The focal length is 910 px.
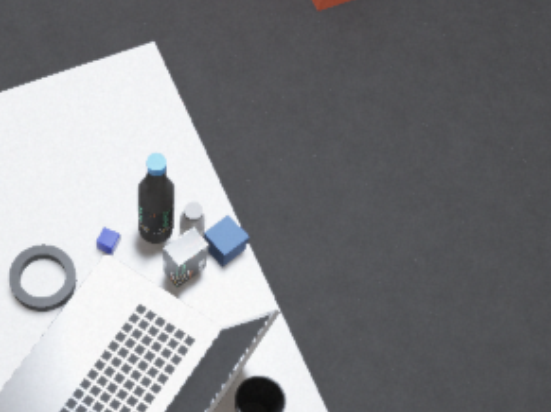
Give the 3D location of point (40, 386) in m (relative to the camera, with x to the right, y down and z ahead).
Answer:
(-0.367, 0.282, 1.381)

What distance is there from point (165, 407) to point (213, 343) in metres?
0.127

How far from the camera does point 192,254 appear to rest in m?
1.420

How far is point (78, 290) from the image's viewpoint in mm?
1459

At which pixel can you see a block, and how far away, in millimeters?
(226, 240), 1485 millimeters

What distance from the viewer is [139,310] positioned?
1.456m

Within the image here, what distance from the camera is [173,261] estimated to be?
141.9cm

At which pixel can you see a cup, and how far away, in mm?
(258,403), 1422 mm

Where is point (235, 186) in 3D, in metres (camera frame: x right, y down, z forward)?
(-0.105, -0.049, 2.349)

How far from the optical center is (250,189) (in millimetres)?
2349

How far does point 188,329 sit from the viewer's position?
4.767 ft

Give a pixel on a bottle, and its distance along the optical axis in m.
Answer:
[156, 201], 1.392 m

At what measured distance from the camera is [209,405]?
3.965 feet

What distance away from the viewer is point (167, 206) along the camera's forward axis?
141.4 centimetres
